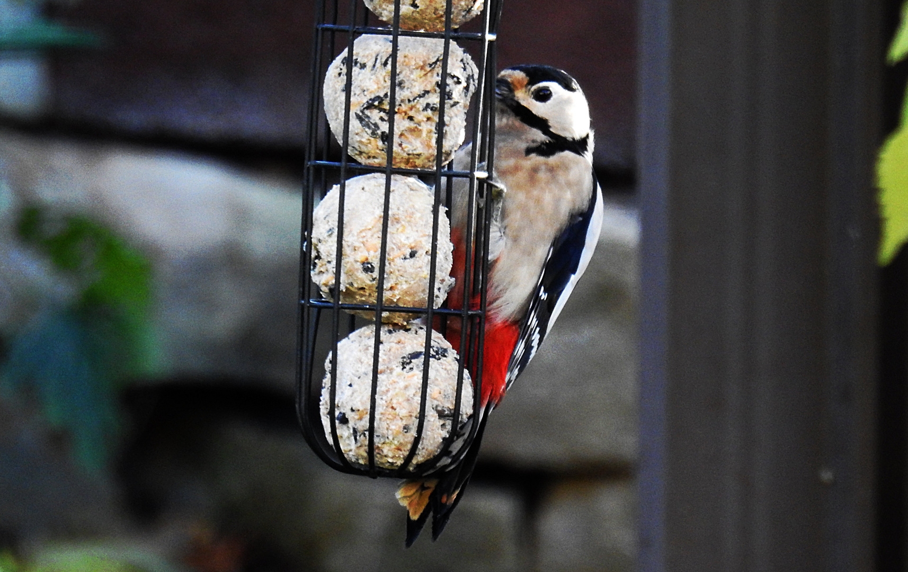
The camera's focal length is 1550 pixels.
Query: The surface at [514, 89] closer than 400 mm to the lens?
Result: no
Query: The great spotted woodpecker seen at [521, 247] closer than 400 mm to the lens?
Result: no
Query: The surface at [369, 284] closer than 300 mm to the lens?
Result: no
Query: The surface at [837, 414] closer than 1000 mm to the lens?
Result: yes
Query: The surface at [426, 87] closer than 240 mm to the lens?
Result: no
